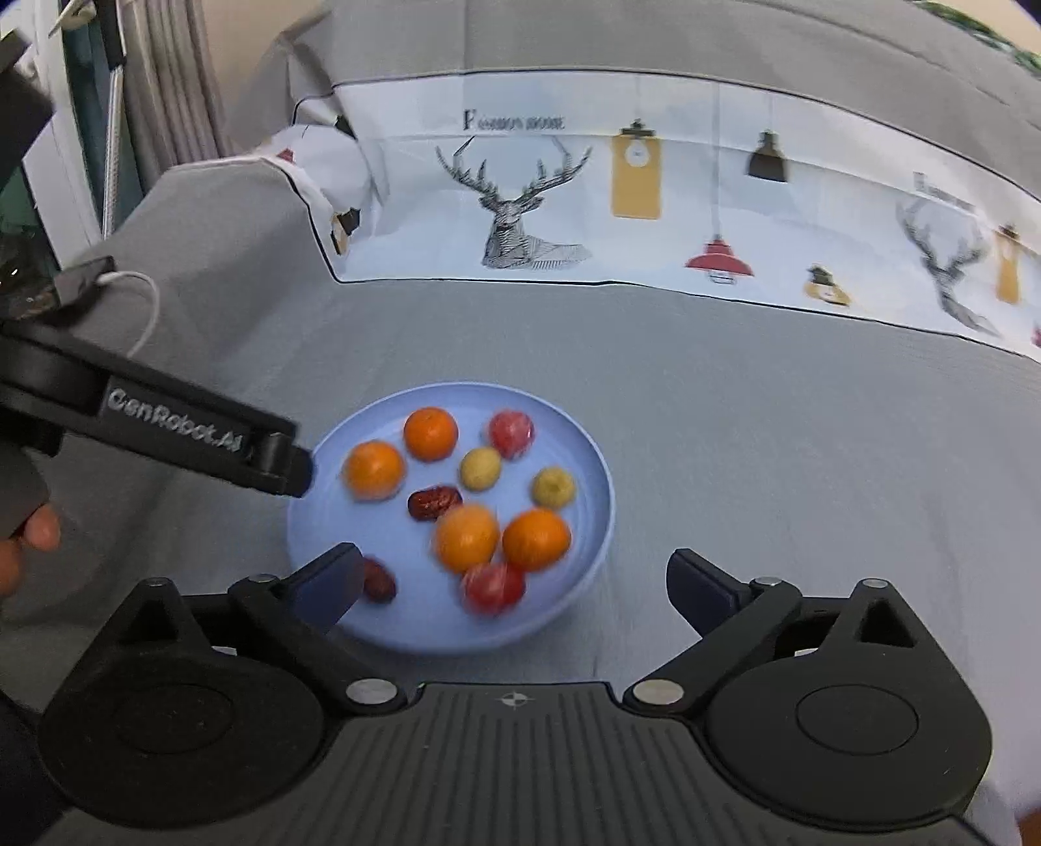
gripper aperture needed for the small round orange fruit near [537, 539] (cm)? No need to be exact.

4

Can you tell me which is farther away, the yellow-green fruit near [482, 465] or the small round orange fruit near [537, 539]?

yellow-green fruit

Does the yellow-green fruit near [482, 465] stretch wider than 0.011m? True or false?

True

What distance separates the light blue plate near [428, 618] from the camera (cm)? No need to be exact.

25

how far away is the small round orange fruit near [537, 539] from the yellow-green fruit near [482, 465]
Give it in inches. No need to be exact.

3

